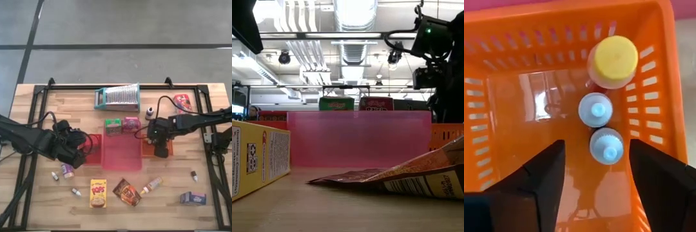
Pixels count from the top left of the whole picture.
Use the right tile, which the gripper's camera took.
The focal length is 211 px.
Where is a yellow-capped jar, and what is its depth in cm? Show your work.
Pixel: (615, 61)
Edge pixels: (612, 35), (612, 89)
Span in pixels = 89 - 35 = 54 px
Actual span ≈ 2.0 cm
Distance = focal length * actual span / span in pixels = 211 * 2.0 / 54 = 7.8 cm
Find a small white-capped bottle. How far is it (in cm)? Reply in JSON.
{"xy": [607, 145], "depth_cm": 9.6}
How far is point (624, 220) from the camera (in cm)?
14.0
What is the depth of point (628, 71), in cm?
7.4
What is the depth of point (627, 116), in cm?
13.0
